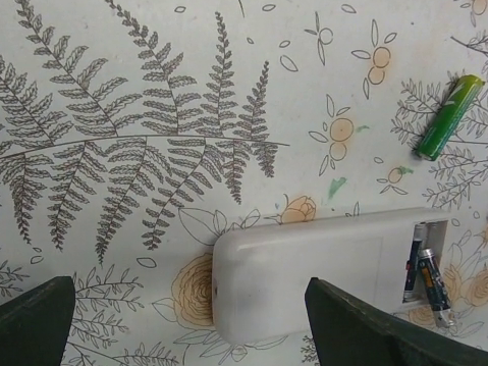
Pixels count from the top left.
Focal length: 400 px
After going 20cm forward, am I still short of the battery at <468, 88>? Nope
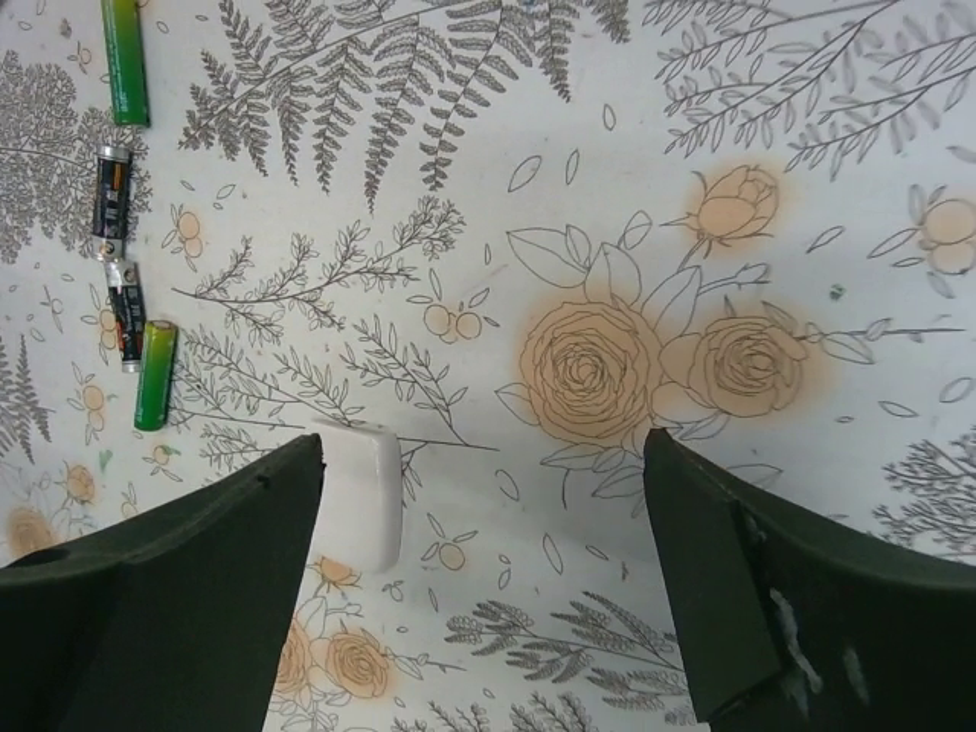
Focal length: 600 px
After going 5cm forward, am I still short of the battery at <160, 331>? Yep
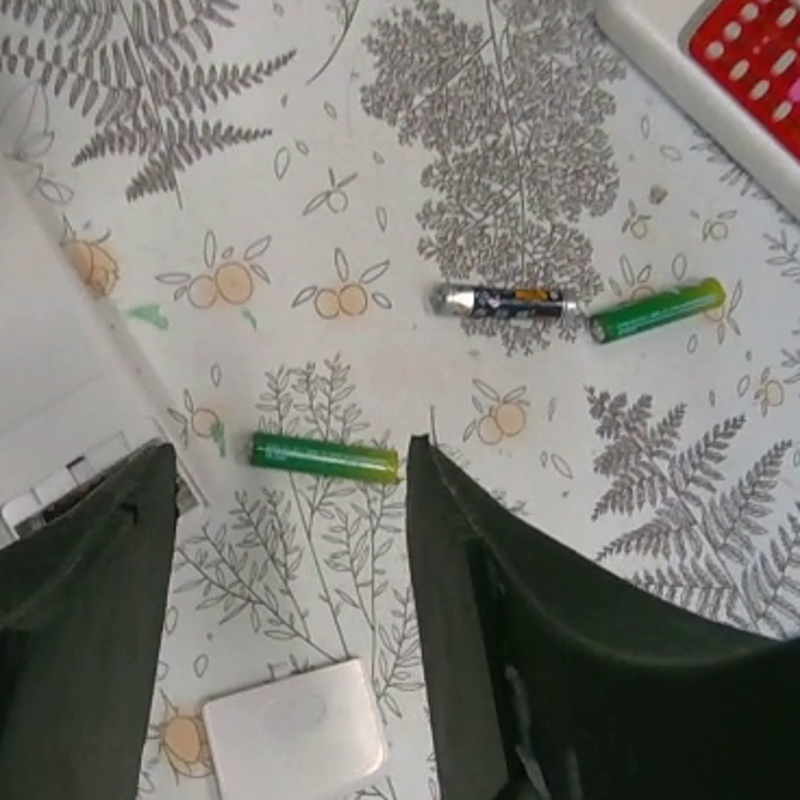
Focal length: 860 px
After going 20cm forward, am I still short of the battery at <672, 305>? Nope
